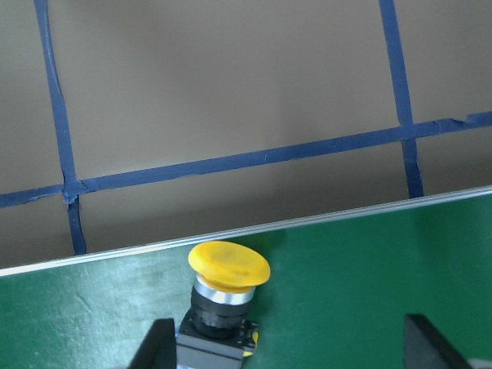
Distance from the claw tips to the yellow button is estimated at 4.8 centimeters.
